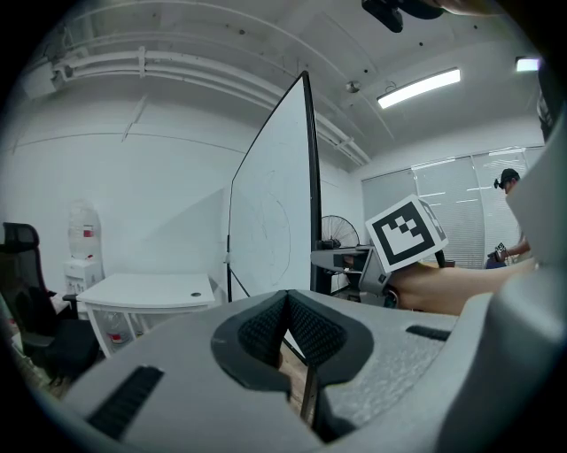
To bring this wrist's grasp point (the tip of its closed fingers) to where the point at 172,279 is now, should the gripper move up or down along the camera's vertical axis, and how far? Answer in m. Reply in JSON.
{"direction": "down", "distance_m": 0.408}

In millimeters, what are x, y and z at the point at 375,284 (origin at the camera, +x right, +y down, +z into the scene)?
(110, 71, 136)

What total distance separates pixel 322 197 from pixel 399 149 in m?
2.017

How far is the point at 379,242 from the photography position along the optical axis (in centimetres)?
13.7

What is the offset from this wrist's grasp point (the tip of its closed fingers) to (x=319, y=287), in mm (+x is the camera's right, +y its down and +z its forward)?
(60, 68, 131)

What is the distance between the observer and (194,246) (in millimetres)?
1180

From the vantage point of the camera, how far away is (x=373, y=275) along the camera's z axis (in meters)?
0.139

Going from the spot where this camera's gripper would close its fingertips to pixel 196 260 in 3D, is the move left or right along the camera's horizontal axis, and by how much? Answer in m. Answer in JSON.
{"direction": "left", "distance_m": 0.891}

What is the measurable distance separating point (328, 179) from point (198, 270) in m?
2.531

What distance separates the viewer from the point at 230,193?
4.667ft

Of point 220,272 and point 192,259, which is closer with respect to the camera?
point 192,259

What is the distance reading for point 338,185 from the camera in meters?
2.629

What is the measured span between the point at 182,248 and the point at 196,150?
1056 mm

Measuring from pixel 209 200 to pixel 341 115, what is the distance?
261.4cm

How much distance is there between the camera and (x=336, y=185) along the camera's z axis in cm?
257.1

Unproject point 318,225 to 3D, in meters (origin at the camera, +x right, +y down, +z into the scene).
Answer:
(0.067, -0.001, 0.258)

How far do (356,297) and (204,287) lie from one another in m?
2.380

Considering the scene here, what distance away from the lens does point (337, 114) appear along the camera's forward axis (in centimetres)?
213.2

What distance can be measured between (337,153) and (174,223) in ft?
10.795

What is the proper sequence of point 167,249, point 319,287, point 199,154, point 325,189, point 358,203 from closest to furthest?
point 319,287
point 167,249
point 199,154
point 325,189
point 358,203

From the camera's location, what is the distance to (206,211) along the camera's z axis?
127.1 cm

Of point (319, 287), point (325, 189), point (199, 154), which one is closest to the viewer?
point (319, 287)

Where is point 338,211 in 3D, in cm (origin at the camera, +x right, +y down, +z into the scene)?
(107.6, -27.1, 252.1)

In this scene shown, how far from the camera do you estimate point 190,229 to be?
1.173m

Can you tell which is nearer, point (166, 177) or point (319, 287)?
point (319, 287)

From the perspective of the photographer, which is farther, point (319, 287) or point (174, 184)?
point (174, 184)

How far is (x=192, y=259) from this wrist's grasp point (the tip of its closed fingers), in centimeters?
142.5
